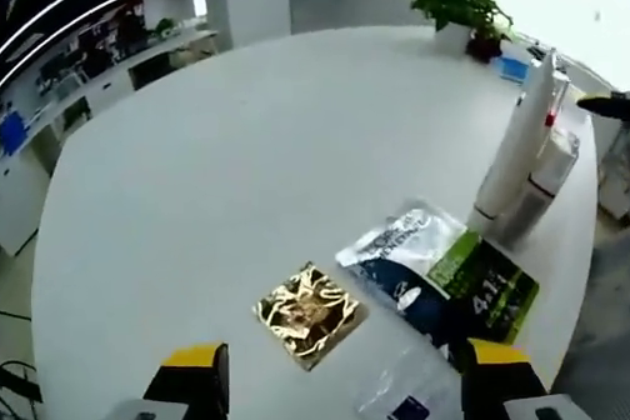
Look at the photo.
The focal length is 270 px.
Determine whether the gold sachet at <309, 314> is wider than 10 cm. no
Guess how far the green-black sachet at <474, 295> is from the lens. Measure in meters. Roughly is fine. 0.19 m
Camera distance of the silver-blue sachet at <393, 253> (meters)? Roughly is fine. 0.22 m
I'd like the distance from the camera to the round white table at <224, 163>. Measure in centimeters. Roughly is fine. 30 cm
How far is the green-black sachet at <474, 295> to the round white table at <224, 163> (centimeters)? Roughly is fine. 31 cm
